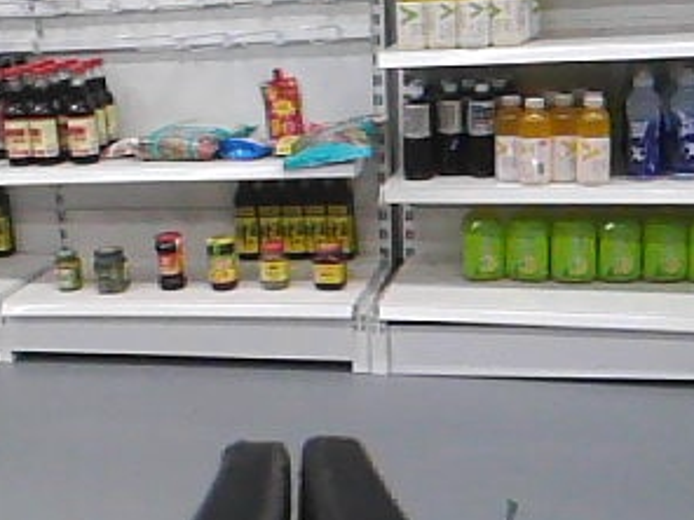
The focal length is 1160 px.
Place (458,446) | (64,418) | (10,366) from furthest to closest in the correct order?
(10,366)
(64,418)
(458,446)

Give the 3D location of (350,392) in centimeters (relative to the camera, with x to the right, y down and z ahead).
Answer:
(0.7, 28.2, 246.7)

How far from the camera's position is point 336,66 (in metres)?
2.779

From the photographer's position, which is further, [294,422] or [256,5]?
[256,5]

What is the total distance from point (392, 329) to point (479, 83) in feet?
1.858

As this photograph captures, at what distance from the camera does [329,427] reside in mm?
2314

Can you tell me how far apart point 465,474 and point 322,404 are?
42.4 centimetres

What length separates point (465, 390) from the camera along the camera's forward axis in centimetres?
245.0

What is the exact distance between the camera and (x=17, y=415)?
244.0 cm

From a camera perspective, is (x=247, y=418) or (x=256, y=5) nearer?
(x=247, y=418)

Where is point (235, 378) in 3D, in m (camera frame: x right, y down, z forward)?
(-0.247, 0.264, 2.566)

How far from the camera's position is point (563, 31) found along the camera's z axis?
2.589m

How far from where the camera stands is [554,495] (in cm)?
202.2

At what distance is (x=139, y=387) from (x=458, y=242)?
846 millimetres

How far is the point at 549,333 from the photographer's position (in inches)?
95.79

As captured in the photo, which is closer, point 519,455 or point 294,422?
point 519,455

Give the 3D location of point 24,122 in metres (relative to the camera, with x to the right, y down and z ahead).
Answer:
(-0.750, -0.319, 2.660)

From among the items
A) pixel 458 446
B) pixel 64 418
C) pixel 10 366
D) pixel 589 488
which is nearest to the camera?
pixel 589 488

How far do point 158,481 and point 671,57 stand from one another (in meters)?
1.302

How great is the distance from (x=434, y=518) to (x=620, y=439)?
451mm

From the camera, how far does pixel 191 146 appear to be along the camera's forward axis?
8.584 feet

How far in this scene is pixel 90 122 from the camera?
104.96 inches

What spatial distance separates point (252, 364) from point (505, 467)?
2.404ft
